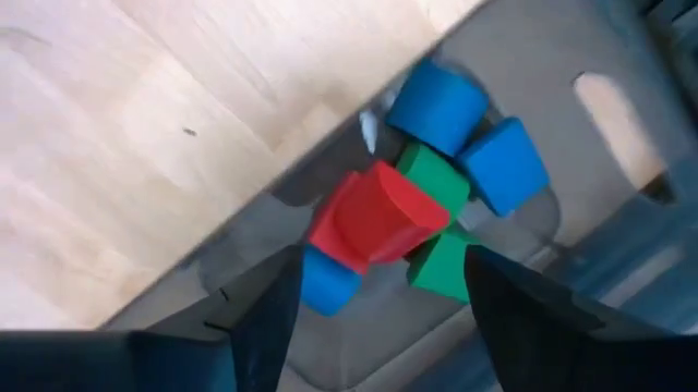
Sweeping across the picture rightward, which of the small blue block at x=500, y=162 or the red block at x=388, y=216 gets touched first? the red block
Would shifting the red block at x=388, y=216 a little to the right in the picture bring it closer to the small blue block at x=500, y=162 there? yes
